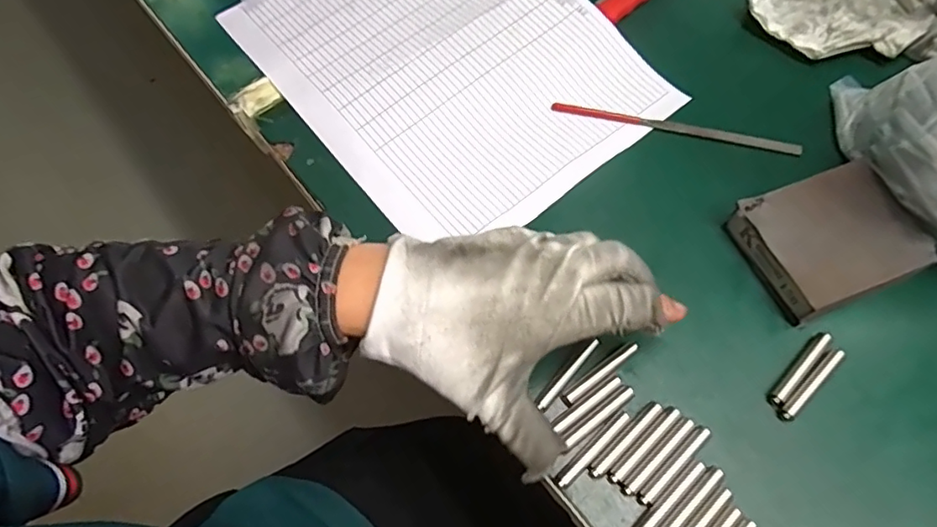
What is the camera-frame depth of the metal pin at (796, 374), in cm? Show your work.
Edge pixels: (828, 333), (770, 404)
Actual size across the view: about 4.8 cm
Size in pixels = sqrt((828 - 770)^2 + (404 - 333)^2) = 92 px
Focal length: about 560 px
Distance from the camera = focal length * actual size / size in pixels = 560 * 4.8 / 92 = 29.2 cm
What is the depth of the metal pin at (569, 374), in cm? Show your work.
Edge pixels: (595, 338), (538, 408)
Actual size across the view: about 4.7 cm
Size in pixels = sqrt((595 - 538)^2 + (408 - 338)^2) = 90 px
Distance from the camera = focal length * actual size / size in pixels = 560 * 4.7 / 90 = 29.2 cm
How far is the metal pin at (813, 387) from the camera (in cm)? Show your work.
Edge pixels: (840, 349), (781, 419)
Actual size across the view: about 4.7 cm
Size in pixels = sqrt((840 - 781)^2 + (419 - 349)^2) = 92 px
Distance from the camera = focal length * actual size / size in pixels = 560 * 4.7 / 92 = 28.6 cm
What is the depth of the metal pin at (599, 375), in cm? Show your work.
Edge pixels: (563, 402), (636, 343)
Actual size across the view: about 4.8 cm
Size in pixels = sqrt((636 - 563)^2 + (402 - 343)^2) = 94 px
Distance from the camera = focal length * actual size / size in pixels = 560 * 4.8 / 94 = 28.6 cm
